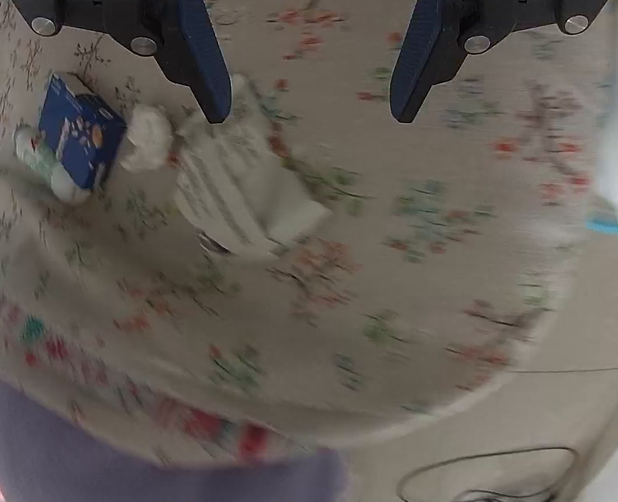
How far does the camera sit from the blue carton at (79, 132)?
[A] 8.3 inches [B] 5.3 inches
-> A
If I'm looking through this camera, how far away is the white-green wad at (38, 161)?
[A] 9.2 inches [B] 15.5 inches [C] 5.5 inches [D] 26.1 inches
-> A
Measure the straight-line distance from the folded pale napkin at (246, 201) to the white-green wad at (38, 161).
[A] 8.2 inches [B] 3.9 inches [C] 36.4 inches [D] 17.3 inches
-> A
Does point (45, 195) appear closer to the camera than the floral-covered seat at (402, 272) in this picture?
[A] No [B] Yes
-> A
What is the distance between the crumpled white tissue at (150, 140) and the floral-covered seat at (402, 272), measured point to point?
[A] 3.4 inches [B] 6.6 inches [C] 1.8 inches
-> B
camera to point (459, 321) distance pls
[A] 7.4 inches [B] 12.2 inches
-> A
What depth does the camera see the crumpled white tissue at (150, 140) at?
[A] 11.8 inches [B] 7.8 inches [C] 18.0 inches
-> B
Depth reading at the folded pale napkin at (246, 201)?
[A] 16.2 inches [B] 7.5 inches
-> B
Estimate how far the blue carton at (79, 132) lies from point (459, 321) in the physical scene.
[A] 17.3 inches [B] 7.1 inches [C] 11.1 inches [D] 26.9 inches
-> C
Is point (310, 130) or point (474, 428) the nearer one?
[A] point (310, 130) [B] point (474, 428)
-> A
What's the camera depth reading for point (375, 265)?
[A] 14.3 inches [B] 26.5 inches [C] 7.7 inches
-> C
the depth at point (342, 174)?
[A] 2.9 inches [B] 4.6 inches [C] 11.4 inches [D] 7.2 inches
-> D
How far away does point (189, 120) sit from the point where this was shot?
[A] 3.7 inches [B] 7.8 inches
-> B
